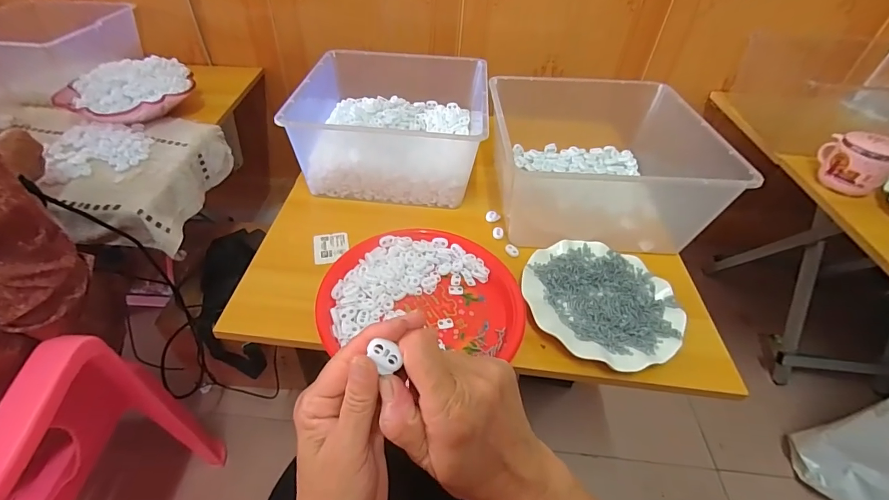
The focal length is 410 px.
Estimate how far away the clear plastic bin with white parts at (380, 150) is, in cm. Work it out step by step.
Edges: (274, 120), (488, 120)
Physical span ≈ 36.6 cm
Span in pixels = 488 − 274 = 214 px
Depth = focal length × physical span ÷ span in pixels = 410 × 36.6 ÷ 214 = 70.1 cm
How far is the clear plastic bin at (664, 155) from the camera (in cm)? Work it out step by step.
Edges: (496, 170), (764, 179)
Physical span ≈ 41.2 cm
Span in pixels = √((764 − 496)² + (179 − 170)²) = 268 px
Depth = focal length × physical span ÷ span in pixels = 410 × 41.2 ÷ 268 = 63.0 cm
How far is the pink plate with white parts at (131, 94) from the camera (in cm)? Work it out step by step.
Edges: (51, 102), (194, 82)
Physical span ≈ 29.9 cm
Span in pixels = √((194 − 51)² + (102 − 82)²) = 144 px
Depth = focal length × physical span ÷ span in pixels = 410 × 29.9 ÷ 144 = 85.1 cm
